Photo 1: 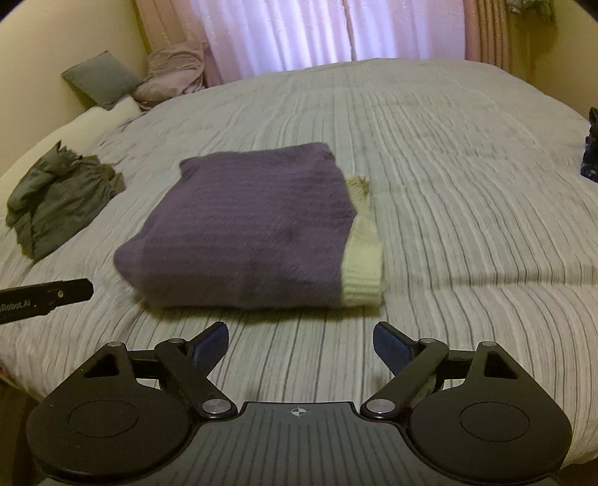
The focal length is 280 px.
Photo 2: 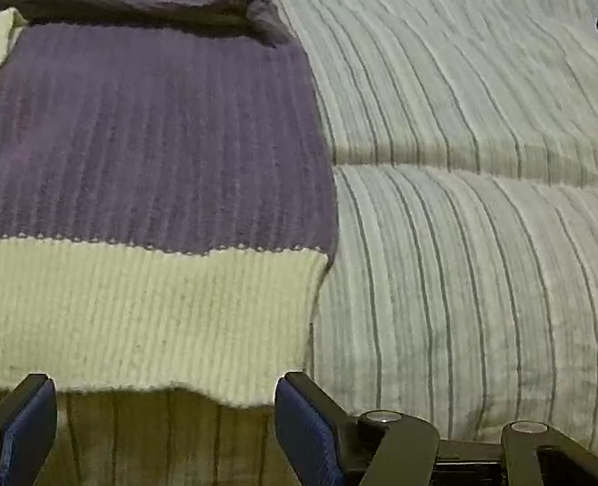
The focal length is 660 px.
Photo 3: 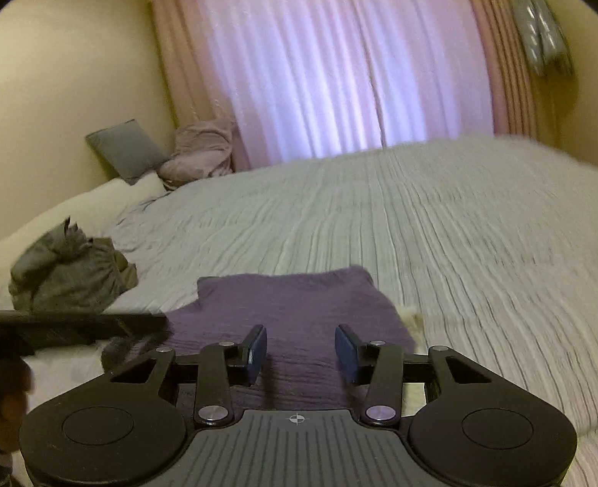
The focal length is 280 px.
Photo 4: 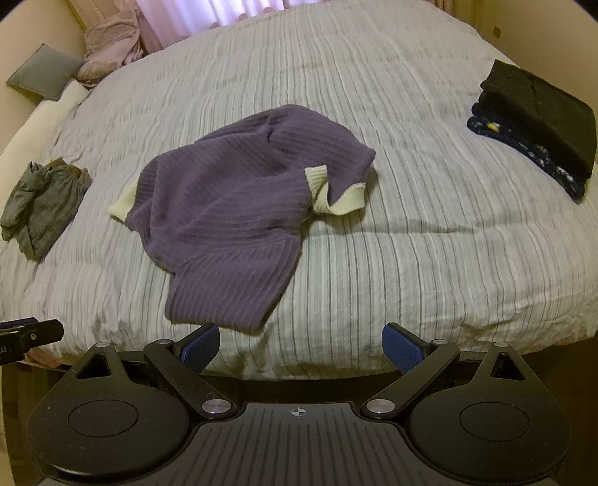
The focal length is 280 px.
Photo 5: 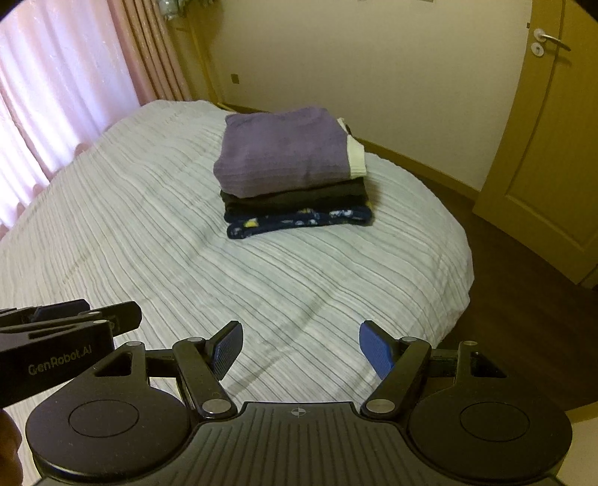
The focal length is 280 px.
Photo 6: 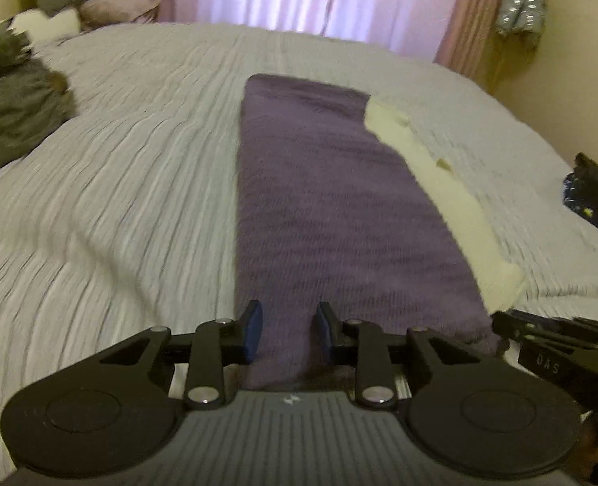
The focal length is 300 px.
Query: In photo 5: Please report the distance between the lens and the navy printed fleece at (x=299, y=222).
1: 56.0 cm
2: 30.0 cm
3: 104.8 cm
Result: 1
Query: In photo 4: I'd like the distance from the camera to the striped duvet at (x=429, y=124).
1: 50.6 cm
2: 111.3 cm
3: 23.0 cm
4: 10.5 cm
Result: 1
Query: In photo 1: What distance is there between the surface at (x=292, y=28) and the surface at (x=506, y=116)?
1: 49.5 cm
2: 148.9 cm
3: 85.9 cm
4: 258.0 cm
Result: 2
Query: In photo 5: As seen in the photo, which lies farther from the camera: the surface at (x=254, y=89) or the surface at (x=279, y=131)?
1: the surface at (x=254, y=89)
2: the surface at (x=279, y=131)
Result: 1
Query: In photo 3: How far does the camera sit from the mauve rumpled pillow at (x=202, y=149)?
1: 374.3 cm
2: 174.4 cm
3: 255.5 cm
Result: 2
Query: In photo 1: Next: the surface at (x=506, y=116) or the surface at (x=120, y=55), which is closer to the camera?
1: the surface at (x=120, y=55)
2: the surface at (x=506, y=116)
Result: 2
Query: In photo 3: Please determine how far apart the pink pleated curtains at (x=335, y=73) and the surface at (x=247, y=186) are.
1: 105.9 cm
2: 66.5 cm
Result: 1
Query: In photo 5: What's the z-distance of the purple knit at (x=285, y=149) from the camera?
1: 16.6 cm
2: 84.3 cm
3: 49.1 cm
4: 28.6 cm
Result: 3
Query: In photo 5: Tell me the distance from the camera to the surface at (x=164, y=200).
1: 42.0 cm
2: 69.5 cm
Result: 2
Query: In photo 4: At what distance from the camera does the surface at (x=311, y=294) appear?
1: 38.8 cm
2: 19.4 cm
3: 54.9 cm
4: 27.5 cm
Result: 1
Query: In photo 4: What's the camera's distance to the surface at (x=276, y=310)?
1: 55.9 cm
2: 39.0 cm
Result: 2
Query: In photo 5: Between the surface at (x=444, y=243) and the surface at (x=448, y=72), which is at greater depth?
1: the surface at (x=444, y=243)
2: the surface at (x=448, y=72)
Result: 2
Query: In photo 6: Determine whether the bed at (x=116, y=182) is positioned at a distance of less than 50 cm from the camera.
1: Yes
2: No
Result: 1
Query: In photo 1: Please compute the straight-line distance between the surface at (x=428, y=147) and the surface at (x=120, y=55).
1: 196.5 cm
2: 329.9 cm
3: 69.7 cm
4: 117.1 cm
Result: 1
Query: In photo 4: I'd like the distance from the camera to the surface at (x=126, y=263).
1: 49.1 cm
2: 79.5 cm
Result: 1
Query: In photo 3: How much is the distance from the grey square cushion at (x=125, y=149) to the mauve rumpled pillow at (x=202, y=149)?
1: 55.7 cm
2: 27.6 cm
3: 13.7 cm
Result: 1
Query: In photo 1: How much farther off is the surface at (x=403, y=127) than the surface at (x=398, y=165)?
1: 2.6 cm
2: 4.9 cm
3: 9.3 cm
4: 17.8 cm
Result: 3
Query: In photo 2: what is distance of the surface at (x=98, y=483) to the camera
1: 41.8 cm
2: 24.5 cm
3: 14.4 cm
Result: 2
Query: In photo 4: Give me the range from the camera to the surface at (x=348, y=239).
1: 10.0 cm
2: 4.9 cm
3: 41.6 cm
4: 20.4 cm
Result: 3
